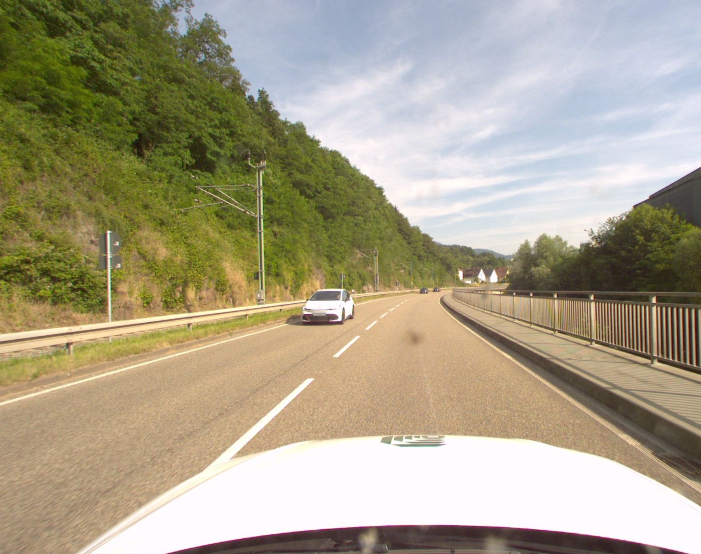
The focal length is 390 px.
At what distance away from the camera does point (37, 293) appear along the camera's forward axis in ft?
61.2

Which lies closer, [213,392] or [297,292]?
[213,392]

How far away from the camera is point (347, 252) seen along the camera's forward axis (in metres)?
78.5

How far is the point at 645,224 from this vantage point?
44.2 metres

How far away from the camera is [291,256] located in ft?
163

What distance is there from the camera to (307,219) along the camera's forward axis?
191 ft

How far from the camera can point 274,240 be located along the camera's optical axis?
1954 inches

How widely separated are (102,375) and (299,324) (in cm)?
1014

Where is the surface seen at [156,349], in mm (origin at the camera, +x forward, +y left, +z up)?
(10050, 4500, -1701)

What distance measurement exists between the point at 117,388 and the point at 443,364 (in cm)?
549

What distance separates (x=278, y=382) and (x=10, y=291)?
54.3 ft

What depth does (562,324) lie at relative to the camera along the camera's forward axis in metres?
9.81

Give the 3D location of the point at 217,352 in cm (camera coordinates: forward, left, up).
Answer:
(1031, 322, -185)

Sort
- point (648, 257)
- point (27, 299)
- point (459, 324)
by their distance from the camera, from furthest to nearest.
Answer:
1. point (648, 257)
2. point (27, 299)
3. point (459, 324)

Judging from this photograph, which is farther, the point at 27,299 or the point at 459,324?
the point at 27,299

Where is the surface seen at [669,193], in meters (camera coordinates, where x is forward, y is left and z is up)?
(50.95, -46.29, 12.08)

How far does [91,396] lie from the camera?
20.8 feet

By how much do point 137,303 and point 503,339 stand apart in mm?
21912

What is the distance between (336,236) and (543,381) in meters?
68.9

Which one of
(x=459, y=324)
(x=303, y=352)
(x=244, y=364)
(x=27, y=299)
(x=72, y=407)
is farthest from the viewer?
(x=27, y=299)

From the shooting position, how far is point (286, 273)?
48096 millimetres

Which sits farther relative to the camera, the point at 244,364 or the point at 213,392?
the point at 244,364

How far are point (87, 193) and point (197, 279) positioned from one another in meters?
8.21
